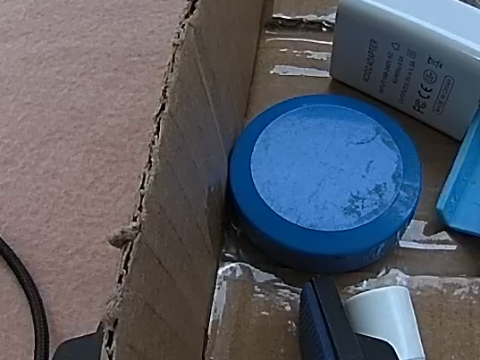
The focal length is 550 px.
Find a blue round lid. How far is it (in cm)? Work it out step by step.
Pixel: (324, 177)
Edges: (229, 183), (420, 183)
Size in pixels = 420 - 229 = 191 px
Actual size ≈ 4.8 cm
Depth = focal length × actual size / size in pixels = 550 × 4.8 / 191 = 13.8 cm
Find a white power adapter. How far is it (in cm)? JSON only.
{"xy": [414, 48], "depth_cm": 13.9}
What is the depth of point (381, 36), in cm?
14.3
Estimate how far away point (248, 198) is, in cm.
13.3
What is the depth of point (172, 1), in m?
0.203
